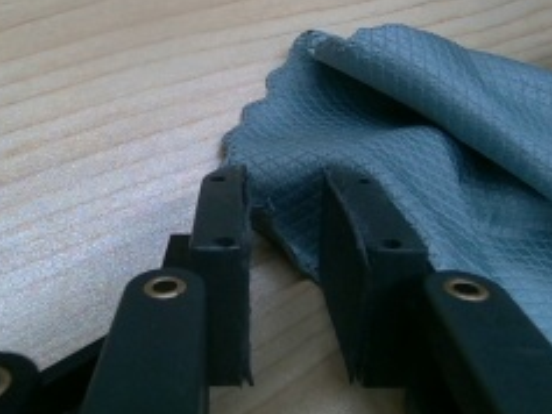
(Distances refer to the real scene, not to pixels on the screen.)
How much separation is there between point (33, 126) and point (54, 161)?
11 mm

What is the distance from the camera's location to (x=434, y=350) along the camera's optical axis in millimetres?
65

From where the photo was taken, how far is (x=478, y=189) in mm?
120

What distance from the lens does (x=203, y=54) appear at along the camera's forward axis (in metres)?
0.140

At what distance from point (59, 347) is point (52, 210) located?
29 millimetres

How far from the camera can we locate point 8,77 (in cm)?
11.9

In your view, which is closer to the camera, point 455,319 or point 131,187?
point 455,319

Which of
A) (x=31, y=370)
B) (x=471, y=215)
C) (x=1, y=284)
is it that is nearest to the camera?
(x=31, y=370)

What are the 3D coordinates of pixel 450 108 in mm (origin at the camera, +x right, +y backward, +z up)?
(36, -109, 21)

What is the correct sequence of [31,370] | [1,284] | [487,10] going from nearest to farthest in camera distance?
[31,370], [1,284], [487,10]

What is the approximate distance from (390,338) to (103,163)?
0.244 ft

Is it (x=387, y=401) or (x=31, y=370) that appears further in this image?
(x=387, y=401)

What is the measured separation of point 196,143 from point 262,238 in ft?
0.121

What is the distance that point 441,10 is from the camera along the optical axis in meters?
0.180

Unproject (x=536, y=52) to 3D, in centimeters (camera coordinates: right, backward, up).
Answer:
(9.1, -18.2, 5.5)

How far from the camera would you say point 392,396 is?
107 mm

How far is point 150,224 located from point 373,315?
0.056 meters

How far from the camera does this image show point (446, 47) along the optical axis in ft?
0.388

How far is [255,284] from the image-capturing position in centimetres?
11.0

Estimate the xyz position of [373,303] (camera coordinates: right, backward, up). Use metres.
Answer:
(0.014, -0.074, -0.014)

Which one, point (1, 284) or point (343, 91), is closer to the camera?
point (1, 284)

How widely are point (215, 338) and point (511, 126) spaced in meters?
0.078

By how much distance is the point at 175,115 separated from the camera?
0.127m
